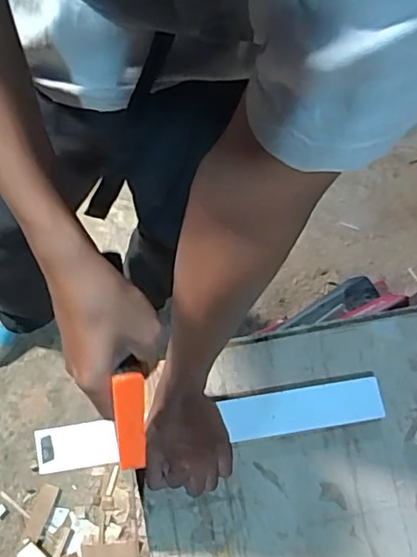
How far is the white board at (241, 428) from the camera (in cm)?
60.2
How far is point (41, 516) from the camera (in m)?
1.248
